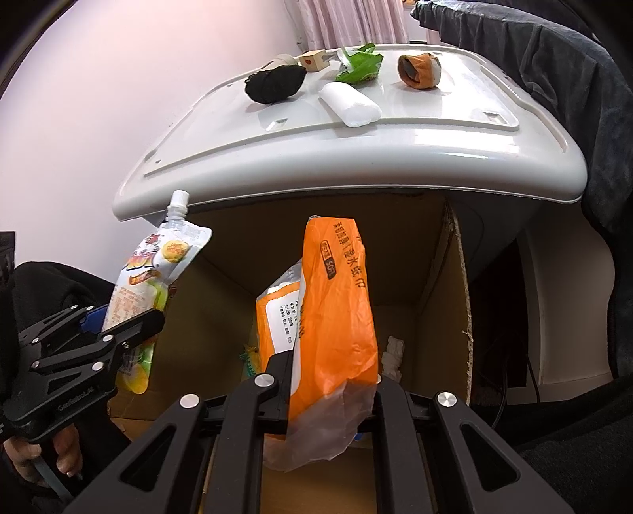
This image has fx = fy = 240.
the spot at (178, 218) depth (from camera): 178 millimetres
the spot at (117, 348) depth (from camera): 100 millimetres
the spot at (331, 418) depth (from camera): 64 millimetres
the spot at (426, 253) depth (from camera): 262 millimetres
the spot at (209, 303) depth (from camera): 393 millimetres
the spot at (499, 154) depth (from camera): 129 millimetres
